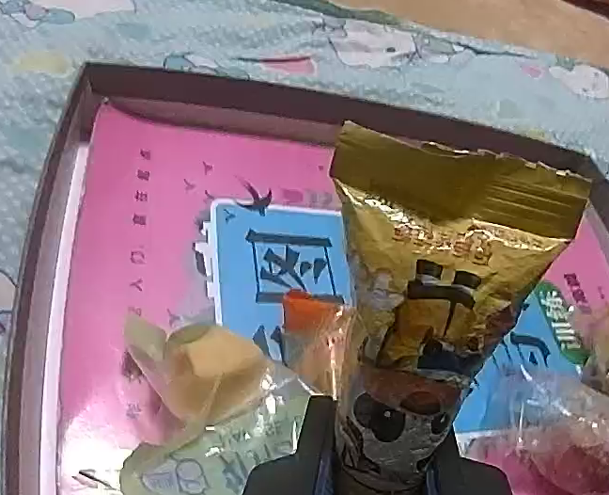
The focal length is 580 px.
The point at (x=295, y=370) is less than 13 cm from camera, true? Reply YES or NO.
NO
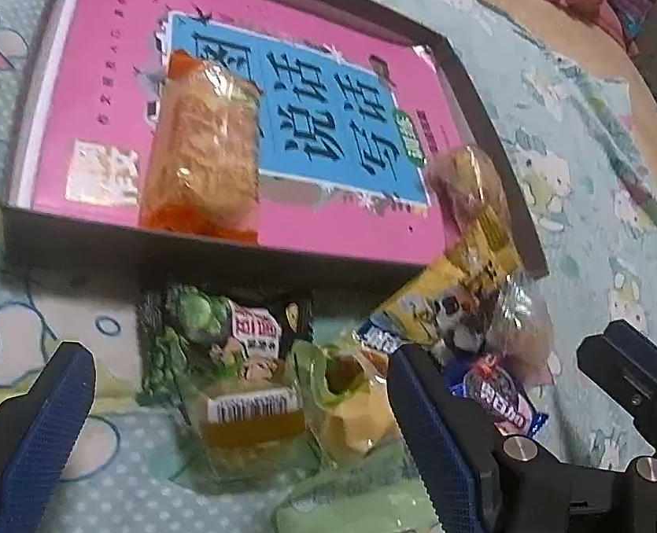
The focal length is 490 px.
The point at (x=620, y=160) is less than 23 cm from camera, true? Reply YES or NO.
NO
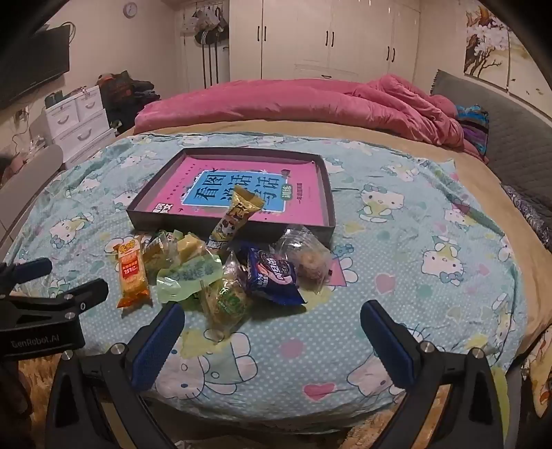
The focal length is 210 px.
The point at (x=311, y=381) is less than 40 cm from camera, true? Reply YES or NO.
YES
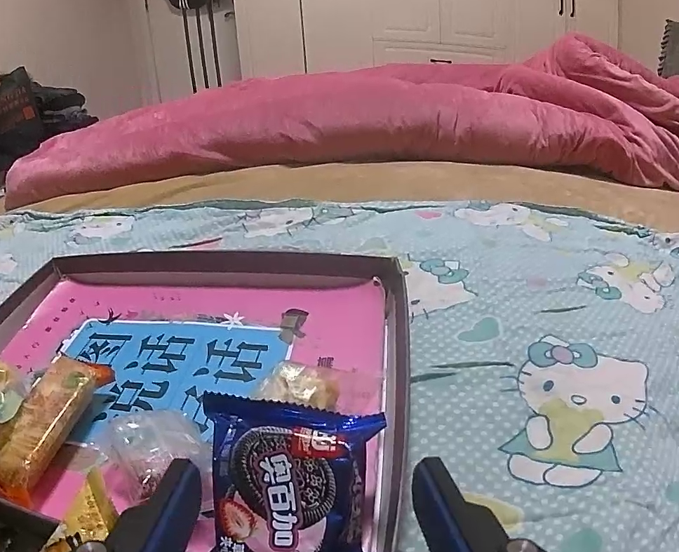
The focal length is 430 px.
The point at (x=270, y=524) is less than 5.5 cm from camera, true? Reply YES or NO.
NO
